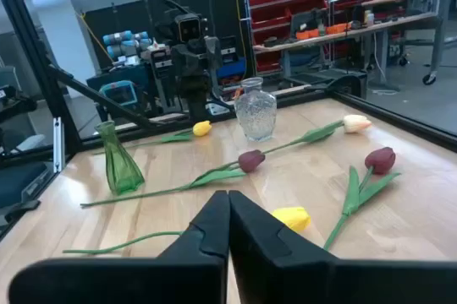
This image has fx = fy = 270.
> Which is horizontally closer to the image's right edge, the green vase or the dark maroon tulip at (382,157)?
the dark maroon tulip
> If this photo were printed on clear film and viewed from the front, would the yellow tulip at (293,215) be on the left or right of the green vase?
right
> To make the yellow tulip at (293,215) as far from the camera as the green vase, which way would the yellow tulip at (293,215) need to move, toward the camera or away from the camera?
away from the camera
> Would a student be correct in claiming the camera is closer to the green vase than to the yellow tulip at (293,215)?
no
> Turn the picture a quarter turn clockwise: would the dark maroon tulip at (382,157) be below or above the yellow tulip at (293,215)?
below
